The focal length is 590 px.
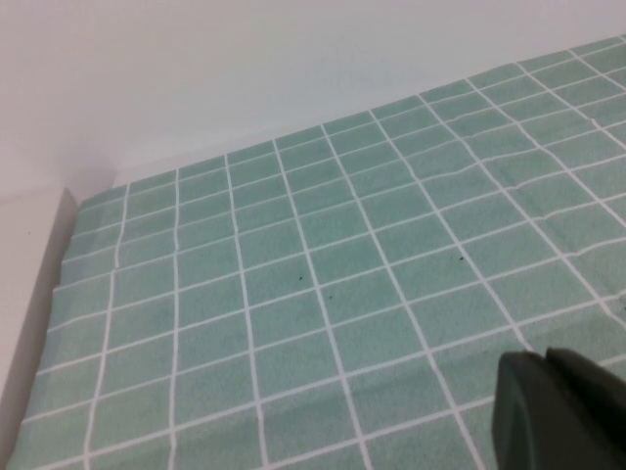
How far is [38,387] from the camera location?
351mm

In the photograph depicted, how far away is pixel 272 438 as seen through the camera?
0.29 metres

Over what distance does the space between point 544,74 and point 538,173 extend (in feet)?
0.54

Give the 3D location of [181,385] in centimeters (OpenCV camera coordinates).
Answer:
(-7.3, 7.8, 32.9)

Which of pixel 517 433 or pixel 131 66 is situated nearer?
pixel 517 433

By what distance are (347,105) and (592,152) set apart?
219 mm

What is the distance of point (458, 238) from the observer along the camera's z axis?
15.10 inches

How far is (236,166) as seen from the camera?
20.33 inches

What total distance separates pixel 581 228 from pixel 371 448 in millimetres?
196

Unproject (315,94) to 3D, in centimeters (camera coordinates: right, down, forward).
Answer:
(0.1, -13.5, 54.4)

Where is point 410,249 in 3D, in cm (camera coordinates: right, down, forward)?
(6.2, 0.4, 38.4)

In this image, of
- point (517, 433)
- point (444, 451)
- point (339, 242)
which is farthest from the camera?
point (339, 242)

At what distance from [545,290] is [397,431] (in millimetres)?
121

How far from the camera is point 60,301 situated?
41.5cm

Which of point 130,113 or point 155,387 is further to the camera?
point 130,113

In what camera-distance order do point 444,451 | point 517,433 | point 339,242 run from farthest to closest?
point 339,242, point 444,451, point 517,433

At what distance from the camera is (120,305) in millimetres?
397

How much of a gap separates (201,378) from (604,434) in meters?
0.27

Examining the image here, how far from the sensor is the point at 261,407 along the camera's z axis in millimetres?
307

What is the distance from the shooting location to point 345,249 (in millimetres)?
396

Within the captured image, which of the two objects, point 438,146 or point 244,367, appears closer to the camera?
point 244,367

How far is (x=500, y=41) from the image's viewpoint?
1.782 feet
